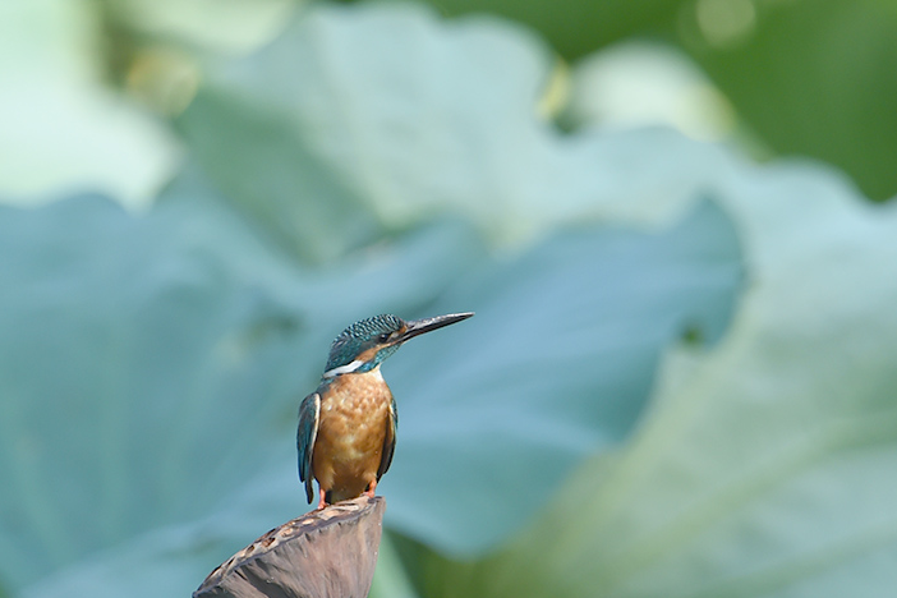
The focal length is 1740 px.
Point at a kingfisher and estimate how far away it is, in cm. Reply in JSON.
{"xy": [355, 409], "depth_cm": 89.5}
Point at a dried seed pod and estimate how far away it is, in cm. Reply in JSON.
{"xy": [297, 576], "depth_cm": 81.2}
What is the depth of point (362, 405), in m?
0.893
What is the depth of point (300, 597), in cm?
81.6
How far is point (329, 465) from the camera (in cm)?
90.5
